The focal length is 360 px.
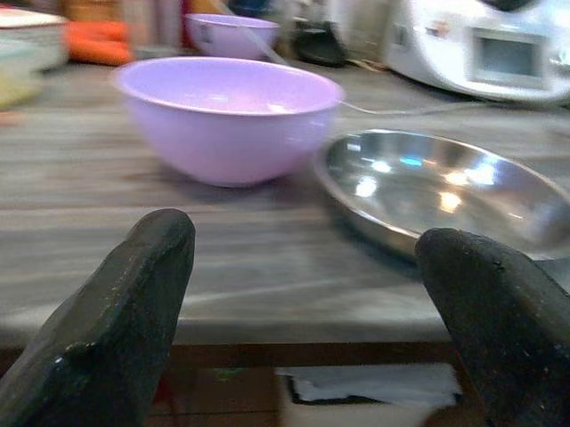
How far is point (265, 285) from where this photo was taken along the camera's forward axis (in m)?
0.164

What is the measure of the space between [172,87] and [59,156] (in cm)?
9.1

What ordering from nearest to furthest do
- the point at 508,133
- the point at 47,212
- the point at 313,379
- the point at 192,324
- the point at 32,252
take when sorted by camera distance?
the point at 192,324 → the point at 32,252 → the point at 47,212 → the point at 508,133 → the point at 313,379

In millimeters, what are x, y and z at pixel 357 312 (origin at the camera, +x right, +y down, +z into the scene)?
(29, 43, 156)

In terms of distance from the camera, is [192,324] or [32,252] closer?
[192,324]

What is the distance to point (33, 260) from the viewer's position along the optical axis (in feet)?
0.530

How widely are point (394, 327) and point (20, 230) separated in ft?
0.608

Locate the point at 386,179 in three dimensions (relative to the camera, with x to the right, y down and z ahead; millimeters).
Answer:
(64, -22, 239)

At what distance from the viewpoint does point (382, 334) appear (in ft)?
0.519

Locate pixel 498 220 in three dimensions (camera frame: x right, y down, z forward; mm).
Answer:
(128, 5, 221)

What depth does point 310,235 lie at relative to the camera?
0.647 ft

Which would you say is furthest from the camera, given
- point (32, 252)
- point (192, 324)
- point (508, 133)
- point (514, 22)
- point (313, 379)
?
point (313, 379)

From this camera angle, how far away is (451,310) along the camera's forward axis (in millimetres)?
87

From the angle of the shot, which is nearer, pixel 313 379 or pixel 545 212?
pixel 545 212

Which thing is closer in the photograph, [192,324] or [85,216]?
[192,324]

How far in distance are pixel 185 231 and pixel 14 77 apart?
337 mm

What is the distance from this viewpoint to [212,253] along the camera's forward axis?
0.584ft

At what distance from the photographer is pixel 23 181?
21.7cm

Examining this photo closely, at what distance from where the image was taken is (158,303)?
0.072m

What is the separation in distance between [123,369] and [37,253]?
137 millimetres

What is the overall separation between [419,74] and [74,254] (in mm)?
544

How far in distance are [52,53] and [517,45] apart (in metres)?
0.609

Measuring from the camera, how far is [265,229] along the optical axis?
0.649ft
